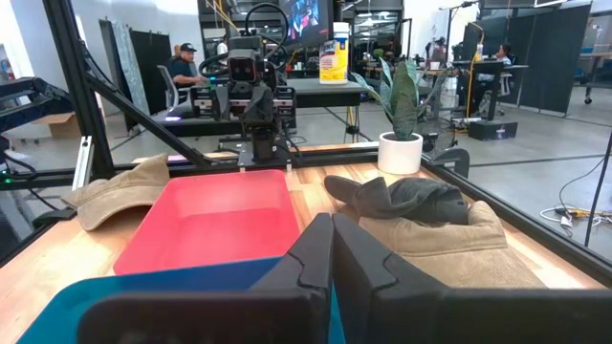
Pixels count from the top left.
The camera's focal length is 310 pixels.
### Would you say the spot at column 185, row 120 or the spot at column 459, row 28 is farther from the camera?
Between the spot at column 185, row 120 and the spot at column 459, row 28, the one lying at greater depth is the spot at column 459, row 28.

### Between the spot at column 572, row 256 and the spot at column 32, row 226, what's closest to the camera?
Checking the spot at column 572, row 256 against the spot at column 32, row 226, the one with less depth is the spot at column 572, row 256.

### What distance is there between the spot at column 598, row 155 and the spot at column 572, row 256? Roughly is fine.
The straight-line distance between the spot at column 598, row 155 and the spot at column 572, row 256 is 157 inches.

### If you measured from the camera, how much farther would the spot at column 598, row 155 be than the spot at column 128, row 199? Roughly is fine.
Subtracting the depth of the spot at column 128, row 199 from that of the spot at column 598, row 155 gives 107 inches.

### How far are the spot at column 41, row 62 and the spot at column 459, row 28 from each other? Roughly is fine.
The straight-line distance between the spot at column 41, row 62 and the spot at column 459, row 28 is 231 inches.

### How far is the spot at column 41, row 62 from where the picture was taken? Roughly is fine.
As far as I can tell, the spot at column 41, row 62 is 167 inches from the camera.

